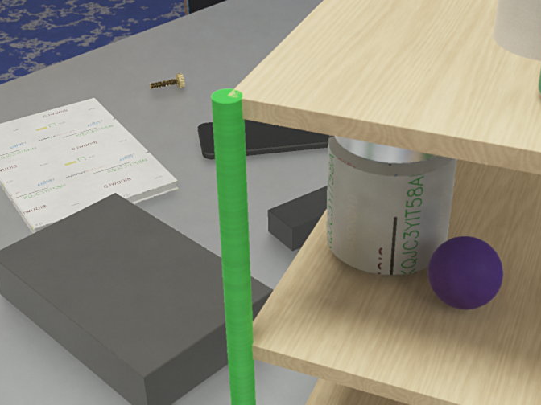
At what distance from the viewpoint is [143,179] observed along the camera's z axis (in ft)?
3.035

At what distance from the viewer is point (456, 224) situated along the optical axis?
1.898ft

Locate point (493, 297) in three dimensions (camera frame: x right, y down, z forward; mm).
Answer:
(134, 57, 516)

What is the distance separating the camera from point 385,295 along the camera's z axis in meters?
0.519

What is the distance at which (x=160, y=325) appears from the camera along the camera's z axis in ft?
2.225

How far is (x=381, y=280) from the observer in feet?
1.741

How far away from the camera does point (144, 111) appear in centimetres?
107.8

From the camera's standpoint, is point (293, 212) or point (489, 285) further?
point (293, 212)

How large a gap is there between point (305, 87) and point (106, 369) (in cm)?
35.9

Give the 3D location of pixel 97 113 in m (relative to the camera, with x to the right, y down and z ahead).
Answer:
(-0.213, -0.109, 1.053)

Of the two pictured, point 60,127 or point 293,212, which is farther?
point 60,127

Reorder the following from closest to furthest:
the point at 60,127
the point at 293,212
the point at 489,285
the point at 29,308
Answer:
the point at 489,285 < the point at 29,308 < the point at 293,212 < the point at 60,127

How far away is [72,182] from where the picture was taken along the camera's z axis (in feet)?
3.026

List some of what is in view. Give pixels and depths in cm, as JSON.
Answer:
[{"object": "book", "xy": [68, 162], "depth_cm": 95.7}, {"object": "jar", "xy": [386, 206], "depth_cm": 49.8}, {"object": "box", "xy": [125, 298], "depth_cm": 70.7}, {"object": "bolt", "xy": [170, 82], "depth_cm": 112.0}]

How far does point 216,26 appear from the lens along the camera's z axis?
1.300 meters

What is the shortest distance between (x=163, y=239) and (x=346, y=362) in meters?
0.336

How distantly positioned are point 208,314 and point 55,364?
0.137 metres

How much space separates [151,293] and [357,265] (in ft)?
0.785
